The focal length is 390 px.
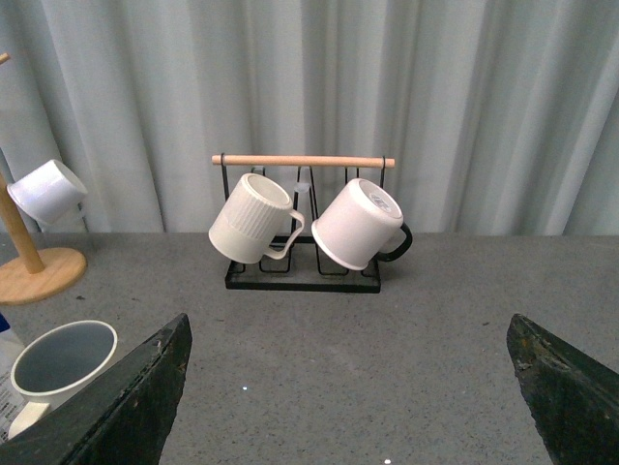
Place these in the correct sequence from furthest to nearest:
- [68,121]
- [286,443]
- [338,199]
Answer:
[68,121] > [338,199] > [286,443]

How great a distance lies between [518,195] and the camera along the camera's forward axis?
2.217ft

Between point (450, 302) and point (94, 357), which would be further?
point (450, 302)

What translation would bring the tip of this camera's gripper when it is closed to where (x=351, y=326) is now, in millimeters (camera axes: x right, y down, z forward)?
(45, 93, 396)

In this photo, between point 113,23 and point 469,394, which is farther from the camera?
point 113,23

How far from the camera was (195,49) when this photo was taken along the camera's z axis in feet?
1.770

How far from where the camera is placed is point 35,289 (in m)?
0.546

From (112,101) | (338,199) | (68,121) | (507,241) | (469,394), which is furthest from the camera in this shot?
(507,241)

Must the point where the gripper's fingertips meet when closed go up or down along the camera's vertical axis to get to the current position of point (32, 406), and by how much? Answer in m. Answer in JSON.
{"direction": "down", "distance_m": 0.112}

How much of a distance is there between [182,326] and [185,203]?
624 mm

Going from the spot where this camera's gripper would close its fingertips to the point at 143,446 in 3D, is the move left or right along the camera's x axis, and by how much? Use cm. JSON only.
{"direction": "left", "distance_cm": 4.1}

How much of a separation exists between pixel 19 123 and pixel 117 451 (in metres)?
0.699

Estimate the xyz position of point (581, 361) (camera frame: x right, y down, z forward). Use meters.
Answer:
(0.056, 0.026, 0.078)

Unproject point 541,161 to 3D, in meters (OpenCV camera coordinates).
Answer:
(0.399, -0.131, 0.660)

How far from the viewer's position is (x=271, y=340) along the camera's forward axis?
1.563 ft

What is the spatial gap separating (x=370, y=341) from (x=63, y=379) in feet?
1.081

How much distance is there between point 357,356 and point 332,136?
1.233ft

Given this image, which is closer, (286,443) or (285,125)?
(286,443)

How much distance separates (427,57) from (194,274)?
0.489 m

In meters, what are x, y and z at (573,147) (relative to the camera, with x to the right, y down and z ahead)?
(0.432, -0.147, 0.627)

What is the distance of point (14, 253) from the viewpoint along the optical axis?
0.646 m

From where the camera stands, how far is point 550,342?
0.084 metres

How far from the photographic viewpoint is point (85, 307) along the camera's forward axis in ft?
1.734

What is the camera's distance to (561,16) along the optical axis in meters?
0.526

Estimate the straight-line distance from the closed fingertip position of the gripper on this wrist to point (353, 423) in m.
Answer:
0.326

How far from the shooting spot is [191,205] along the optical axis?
67.9 cm

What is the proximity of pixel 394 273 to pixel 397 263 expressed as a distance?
3.1 centimetres
